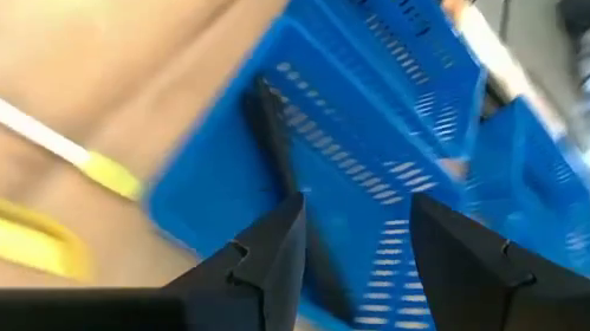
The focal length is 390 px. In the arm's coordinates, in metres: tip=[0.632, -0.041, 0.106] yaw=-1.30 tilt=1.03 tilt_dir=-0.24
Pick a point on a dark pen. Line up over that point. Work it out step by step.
Dark pen: at (284, 168)
Where the gripper would land: (213, 261)
Error right in the image ≈ 0.026 m
Error up in the image ≈ 0.049 m
Image right, in the arm's axes = (cos(yaw), sin(yaw)) = (cos(-1.30), sin(-1.30)) = (0.267, -0.964)
Image up, in the arm's axes = (-sin(yaw), cos(yaw)) = (0.964, 0.267)
Move = error right × image right + error up × image up = 0.026 × (0.267, -0.964) + 0.049 × (0.964, 0.267) = (0.054, -0.012) m
Target = tip + move = (0.632, -0.041) + (0.054, -0.012) = (0.686, -0.053) m
Length of the move = √(0.054² + (-0.012)²) = 0.055 m
Already lined up (within 0.02 m)? 0.055 ≥ 0.02, so no
